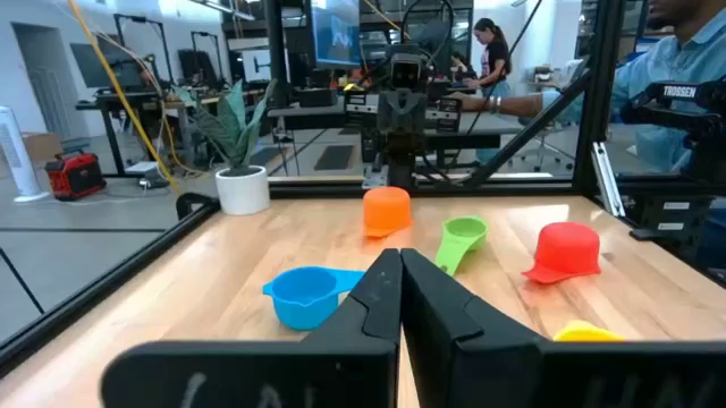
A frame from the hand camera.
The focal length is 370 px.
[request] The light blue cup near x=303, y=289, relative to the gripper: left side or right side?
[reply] Left
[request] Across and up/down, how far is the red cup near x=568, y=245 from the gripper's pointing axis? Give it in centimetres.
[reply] 24 cm right, then 14 cm down
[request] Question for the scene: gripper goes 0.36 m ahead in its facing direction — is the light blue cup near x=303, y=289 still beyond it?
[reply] No
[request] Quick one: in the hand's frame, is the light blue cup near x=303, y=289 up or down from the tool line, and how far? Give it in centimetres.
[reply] 17 cm down
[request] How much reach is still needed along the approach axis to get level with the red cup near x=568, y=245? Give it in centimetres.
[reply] 31 cm
